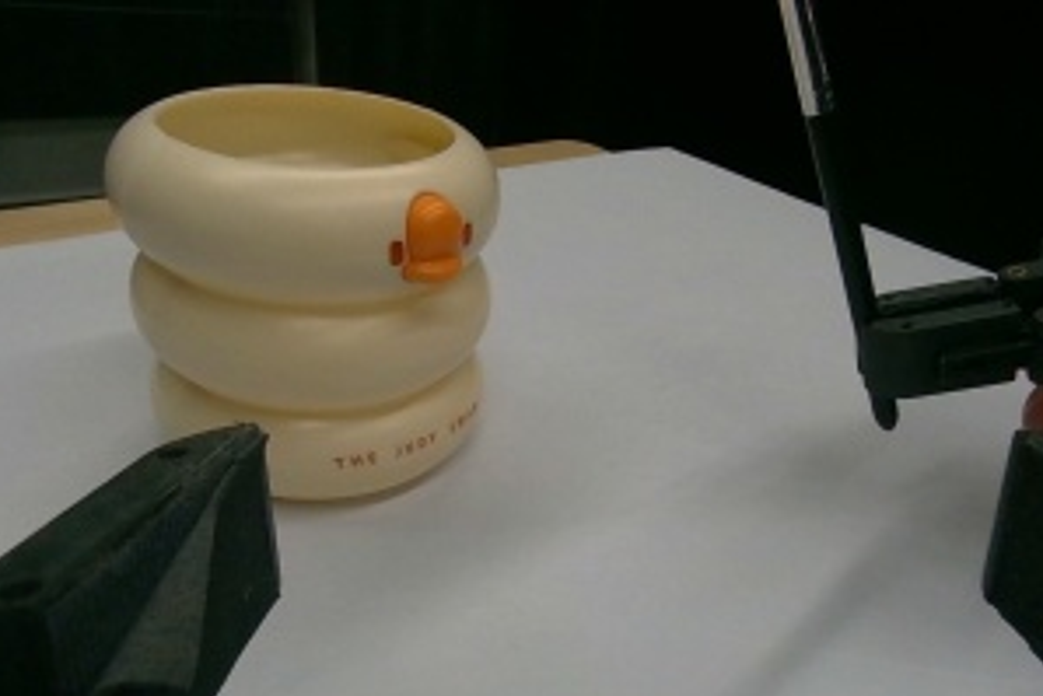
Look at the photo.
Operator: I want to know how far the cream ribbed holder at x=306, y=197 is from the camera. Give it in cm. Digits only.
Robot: 17.5
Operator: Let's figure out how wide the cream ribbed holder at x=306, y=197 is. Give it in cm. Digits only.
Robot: 9.7
